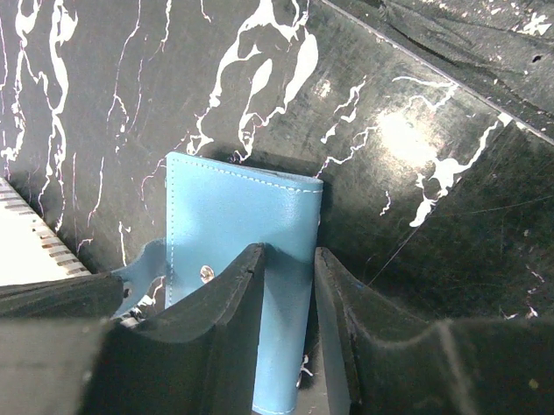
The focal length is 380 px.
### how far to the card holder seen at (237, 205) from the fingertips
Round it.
3 cm

